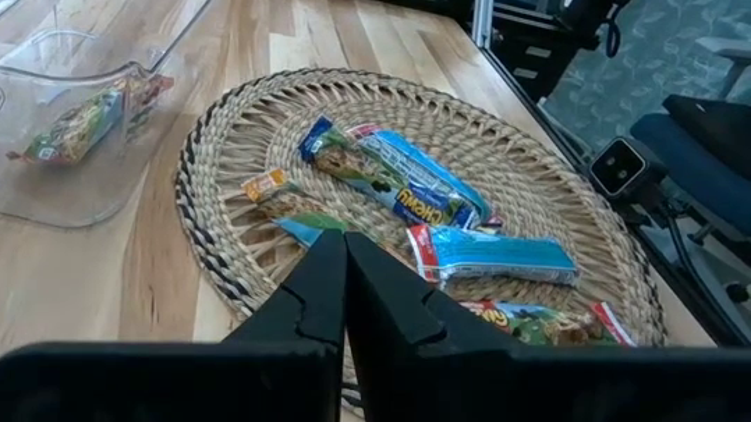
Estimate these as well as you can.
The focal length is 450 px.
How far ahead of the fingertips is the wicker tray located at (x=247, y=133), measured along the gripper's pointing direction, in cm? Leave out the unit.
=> 22.5
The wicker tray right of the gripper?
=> no
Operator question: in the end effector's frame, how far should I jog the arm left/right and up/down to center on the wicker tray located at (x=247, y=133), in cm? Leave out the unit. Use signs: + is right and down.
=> (-5.6, 2.7)
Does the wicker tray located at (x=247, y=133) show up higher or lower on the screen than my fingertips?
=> higher
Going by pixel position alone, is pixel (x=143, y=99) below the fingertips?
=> no
